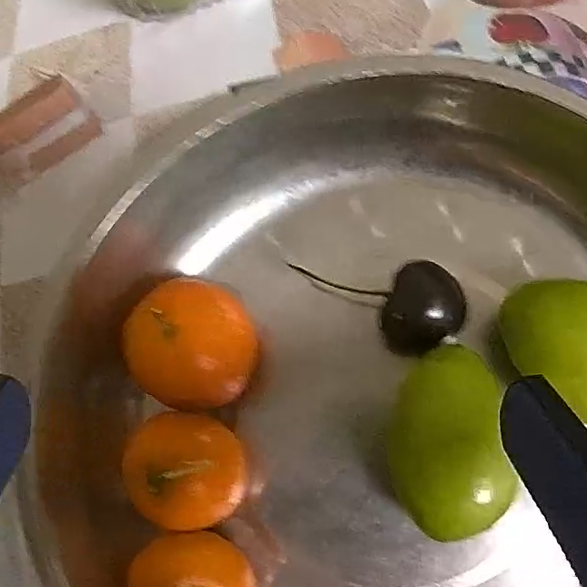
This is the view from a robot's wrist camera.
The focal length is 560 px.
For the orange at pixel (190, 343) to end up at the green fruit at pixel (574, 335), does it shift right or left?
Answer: right
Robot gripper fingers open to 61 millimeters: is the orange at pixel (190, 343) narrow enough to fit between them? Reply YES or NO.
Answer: YES
